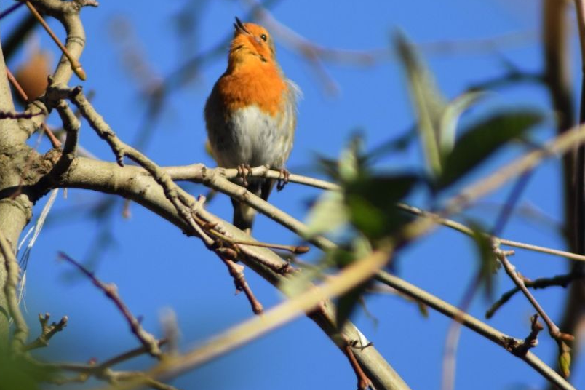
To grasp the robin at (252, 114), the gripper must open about 5.6 cm.
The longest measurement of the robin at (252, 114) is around 13.0 cm.
